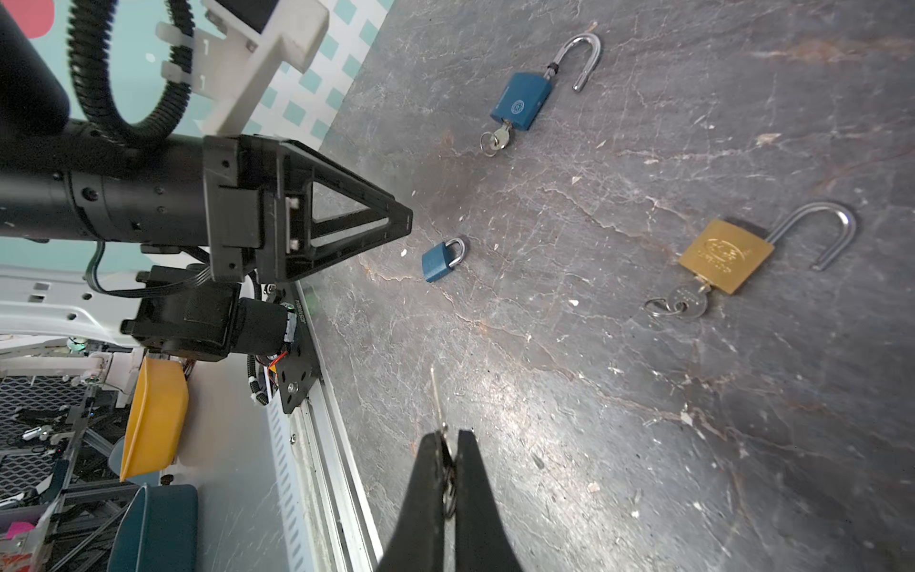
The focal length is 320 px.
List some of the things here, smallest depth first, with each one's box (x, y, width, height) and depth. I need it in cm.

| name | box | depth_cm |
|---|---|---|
| brass padlock | [644, 201, 213, 116] | 14.1 |
| silver key | [666, 283, 45, 36] | 14.8 |
| blue padlock | [480, 32, 121, 124] | 23.9 |
| blue padlock | [422, 238, 45, 45] | 26.0 |
| silver key | [480, 122, 32, 35] | 26.1 |
| teal plastic bin | [107, 485, 91, 87] | 42.1 |
| yellow plastic bin | [120, 357, 68, 125] | 55.7 |

